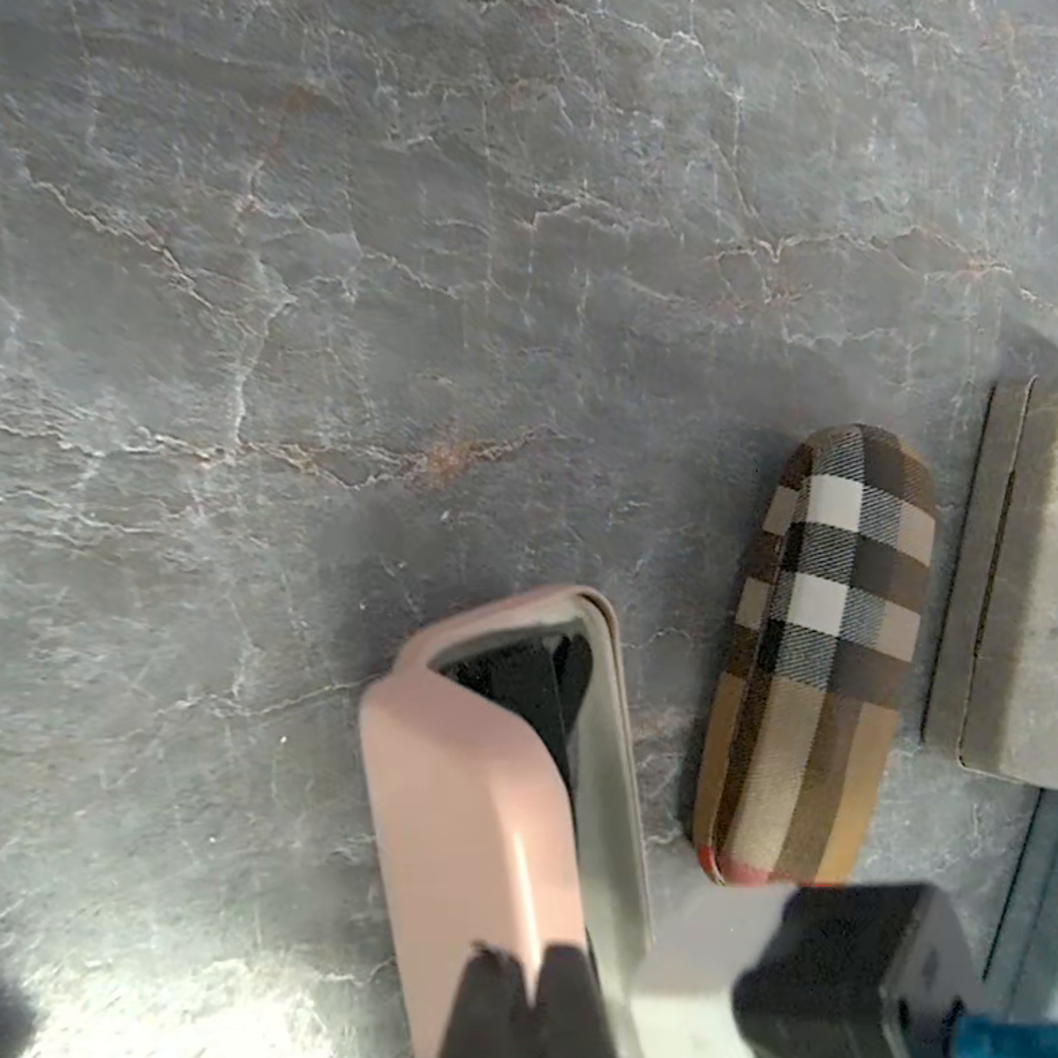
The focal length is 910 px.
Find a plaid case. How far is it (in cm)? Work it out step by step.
Location: (834, 580)
Endpoints: (732, 638), (909, 680)
Size in pixels = √((909 − 732)² + (680 − 638)²) = 182 px
Physical size ≈ 6.3 cm
Distance = focal length × physical size / size in pixels = 910 × 6.3 / 182 = 31.5 cm
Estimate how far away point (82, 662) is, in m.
0.219
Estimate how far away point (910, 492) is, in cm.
31.6
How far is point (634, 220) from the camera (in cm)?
29.8
